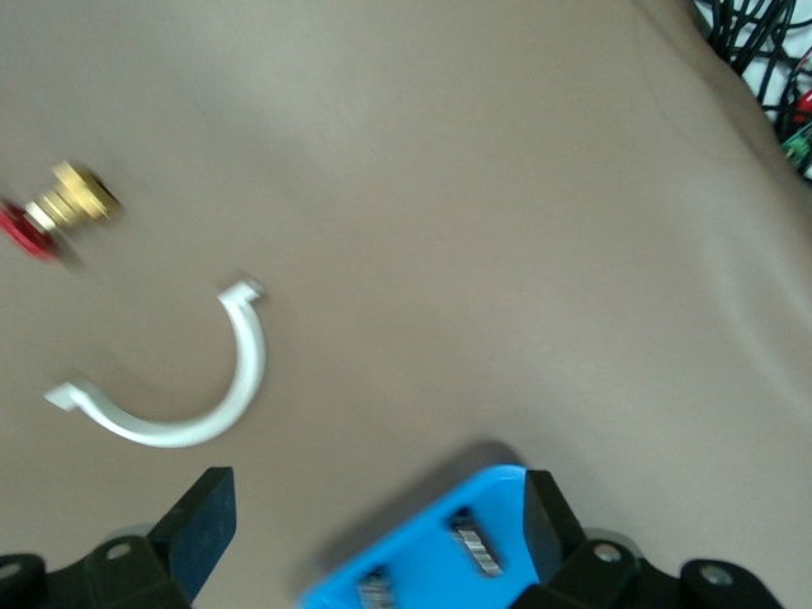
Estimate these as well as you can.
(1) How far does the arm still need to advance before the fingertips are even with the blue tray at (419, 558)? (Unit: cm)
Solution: Roughly 29.1cm ahead of the tips.
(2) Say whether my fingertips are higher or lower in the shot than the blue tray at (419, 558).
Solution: The fingertips are higher in the shot.
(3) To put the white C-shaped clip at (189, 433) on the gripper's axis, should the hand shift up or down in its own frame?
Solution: It's down.
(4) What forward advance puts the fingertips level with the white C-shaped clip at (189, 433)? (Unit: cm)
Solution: The white C-shaped clip at (189, 433) is 25.0cm ahead.
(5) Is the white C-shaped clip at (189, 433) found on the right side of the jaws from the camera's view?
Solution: nope
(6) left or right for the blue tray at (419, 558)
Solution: The answer is right.
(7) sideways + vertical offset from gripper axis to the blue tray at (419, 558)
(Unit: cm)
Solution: The gripper should go 1.9cm right and 20.4cm down.
